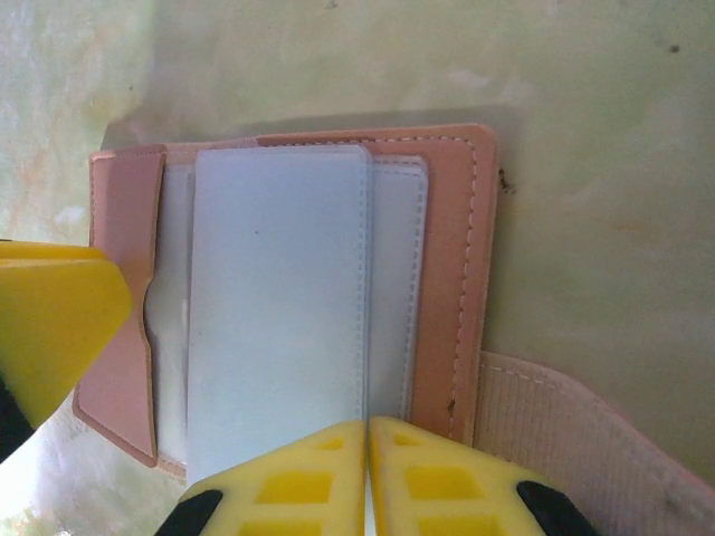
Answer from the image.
The pale strap at pixel column 581, row 436 is at a depth of 7.3 cm.
A straight line from pixel column 594, row 87 to the pale strap at pixel column 581, row 436 would be 5.8 cm long.
From where the picture was taken, pixel column 570, row 176 is about 7.3 cm away.
The distance from the camera to pixel column 247, row 388 is 10.7 cm.
From pixel column 608, row 96 to pixel column 401, row 269 it is 4.5 cm.
Of pixel column 608, row 96 and pixel column 327, row 18, nearest the camera position is pixel column 608, row 96.
The actual distance between pixel column 327, row 18 and pixel column 247, row 388 is close to 9.0 cm.
